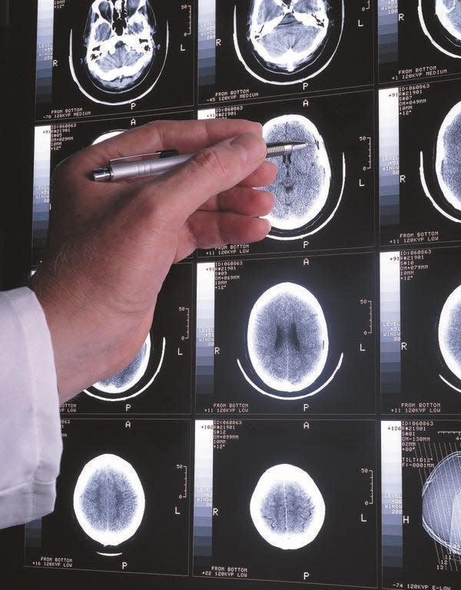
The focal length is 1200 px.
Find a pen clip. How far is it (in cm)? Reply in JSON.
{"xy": [146, 156], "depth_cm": 76.3}
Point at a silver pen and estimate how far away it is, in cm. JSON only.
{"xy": [168, 163], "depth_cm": 73.8}
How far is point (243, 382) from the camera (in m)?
0.998
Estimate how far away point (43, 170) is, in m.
1.114
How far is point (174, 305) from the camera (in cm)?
103.2
